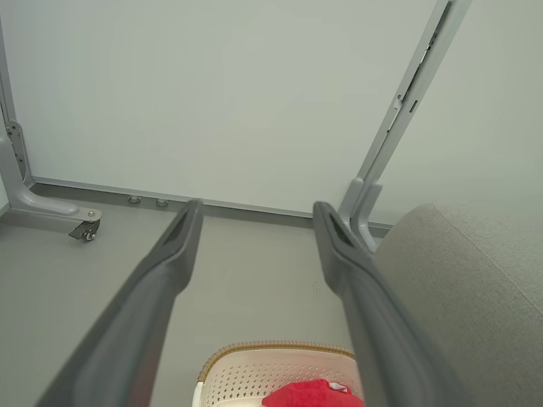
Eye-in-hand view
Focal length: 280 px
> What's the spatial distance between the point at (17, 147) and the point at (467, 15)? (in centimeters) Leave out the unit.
117.5
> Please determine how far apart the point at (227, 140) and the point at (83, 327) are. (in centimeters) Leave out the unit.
54.1
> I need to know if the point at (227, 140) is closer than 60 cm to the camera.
no
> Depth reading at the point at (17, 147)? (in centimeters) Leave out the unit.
64.4
